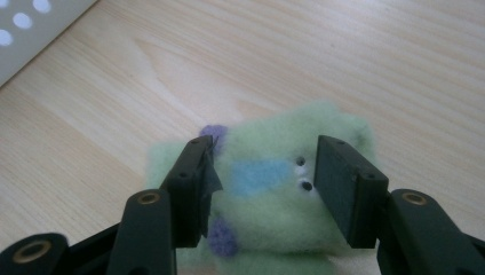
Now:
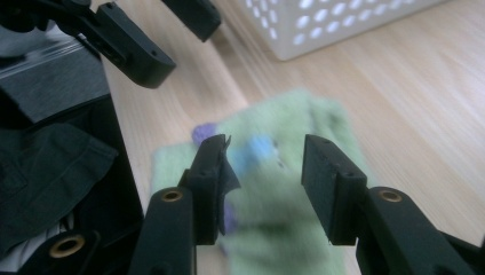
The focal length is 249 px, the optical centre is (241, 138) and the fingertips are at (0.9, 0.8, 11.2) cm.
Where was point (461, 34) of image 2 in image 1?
[157, 5]
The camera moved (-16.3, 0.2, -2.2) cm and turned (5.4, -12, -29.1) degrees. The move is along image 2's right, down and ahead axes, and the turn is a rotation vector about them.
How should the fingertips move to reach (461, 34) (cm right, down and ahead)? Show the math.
In image 1: (157, 5)
Lens distortion: small
Without the rotation = (157, 5) rotated by (-5.4, 12, 29.1) degrees = (276, 26)
Parallax in x = 276 - 461 = -185 px
Pixels from centre = 276 - 241 = 35 px
Depth = (focal length * move right - pixels from centre * move ahead) / parallax = (249 * (-16.3) - 35 * (-2.2)) / (-185) = (-4058.7 - (-77)) / (-185) = -3981.7 / (-185) = 21.5 cm
Right of the camera ~ 19.2 cm
Down from the camera ~ -9.0 cm
From the fingertips = (right, down, depth) - fingertips = (19.2, -9.0, 21.5) - (0.9, 0.8, 11.2) = (18.3, -9.8, 10.3) cm
Would closing now pinch that exact spot? no
